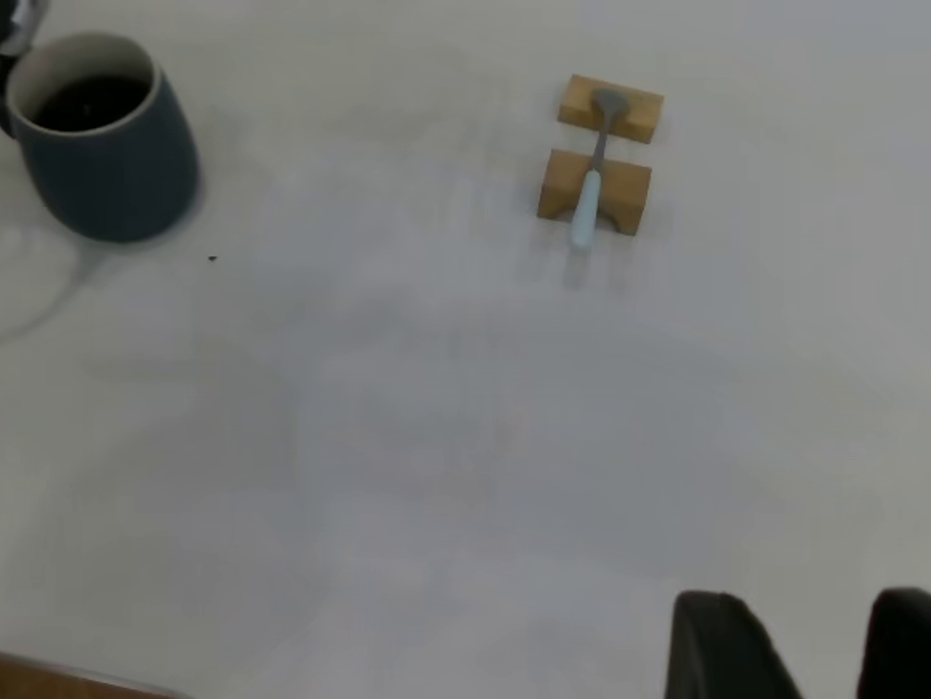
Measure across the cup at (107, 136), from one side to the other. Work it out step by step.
Physical size ≈ 8.5 cm
Edges: (27, 169), (179, 108)
Apparent size = sqrt((179 - 27)^2 + (169 - 108)^2) = 164 px
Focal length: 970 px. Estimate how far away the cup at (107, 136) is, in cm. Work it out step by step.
Distance from the camera = focal length * physical size / apparent size = 970 * 8.5 / 164 = 50.3 cm
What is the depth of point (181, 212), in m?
0.565
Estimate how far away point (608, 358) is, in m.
0.536
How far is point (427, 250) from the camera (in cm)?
56.6
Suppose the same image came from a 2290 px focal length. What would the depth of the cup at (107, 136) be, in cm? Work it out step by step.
Distance from the camera = focal length * physical size / apparent size = 2290 * 8.5 / 164 = 118.7 cm
